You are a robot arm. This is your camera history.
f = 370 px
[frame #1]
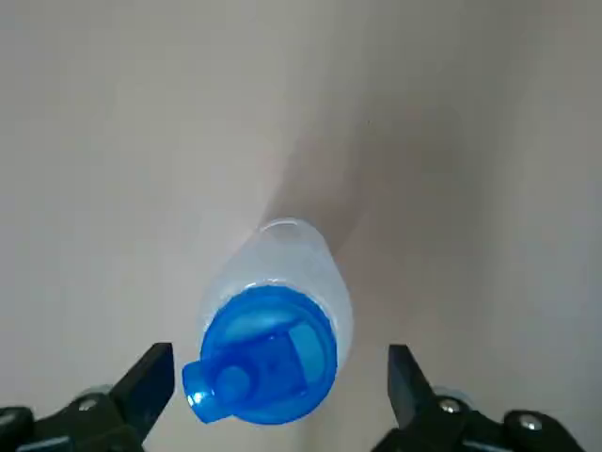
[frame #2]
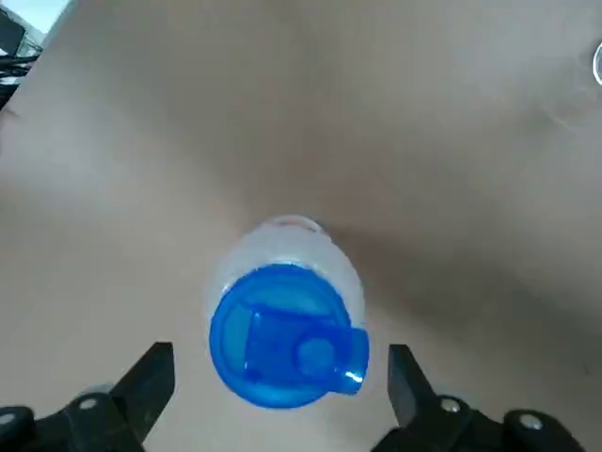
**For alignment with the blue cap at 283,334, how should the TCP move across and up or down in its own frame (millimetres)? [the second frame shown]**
1 to the right, 11 up

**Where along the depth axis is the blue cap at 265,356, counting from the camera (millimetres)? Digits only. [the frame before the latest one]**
148

